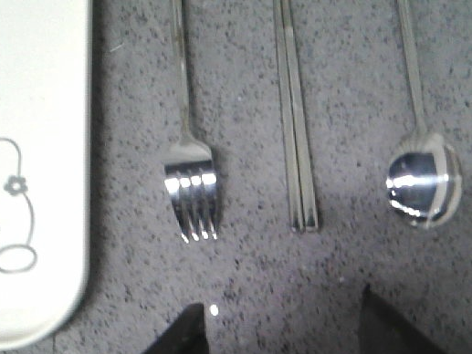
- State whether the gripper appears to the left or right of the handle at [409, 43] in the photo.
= left
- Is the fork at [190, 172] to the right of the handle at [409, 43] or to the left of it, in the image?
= left
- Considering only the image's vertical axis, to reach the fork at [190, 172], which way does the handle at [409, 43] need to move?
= down
